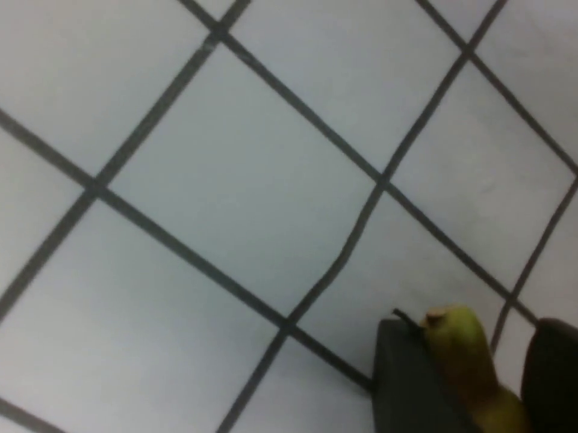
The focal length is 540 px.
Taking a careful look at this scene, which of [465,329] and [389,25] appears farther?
[389,25]

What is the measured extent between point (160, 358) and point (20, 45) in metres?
0.064

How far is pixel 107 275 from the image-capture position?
102 millimetres

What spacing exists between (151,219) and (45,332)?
0.093 feet

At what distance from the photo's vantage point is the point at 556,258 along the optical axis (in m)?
0.152

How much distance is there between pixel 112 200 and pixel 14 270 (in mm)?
21

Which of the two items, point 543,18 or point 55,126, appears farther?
point 543,18

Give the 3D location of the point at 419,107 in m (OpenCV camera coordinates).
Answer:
(0.031, -0.026, 0.134)

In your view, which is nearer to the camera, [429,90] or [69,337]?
[69,337]

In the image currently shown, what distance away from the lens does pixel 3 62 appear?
95mm

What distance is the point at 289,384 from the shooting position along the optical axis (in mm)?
118

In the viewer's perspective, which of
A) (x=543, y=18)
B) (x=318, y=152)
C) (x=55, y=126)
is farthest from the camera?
(x=543, y=18)

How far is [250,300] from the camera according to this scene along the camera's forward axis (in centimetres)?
11.4

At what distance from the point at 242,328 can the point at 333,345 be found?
2.2 cm

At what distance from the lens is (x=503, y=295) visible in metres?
0.144

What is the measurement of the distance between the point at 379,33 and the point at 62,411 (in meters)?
0.105

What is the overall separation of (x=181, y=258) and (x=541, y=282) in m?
0.099

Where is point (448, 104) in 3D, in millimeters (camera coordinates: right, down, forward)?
(39, -28, 138)

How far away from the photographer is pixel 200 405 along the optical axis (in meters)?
0.109

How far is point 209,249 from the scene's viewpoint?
0.111 m

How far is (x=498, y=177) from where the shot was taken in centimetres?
14.4

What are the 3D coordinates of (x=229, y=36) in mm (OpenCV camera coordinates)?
(-12, -38, 113)

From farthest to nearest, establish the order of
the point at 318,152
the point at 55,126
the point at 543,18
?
1. the point at 543,18
2. the point at 318,152
3. the point at 55,126
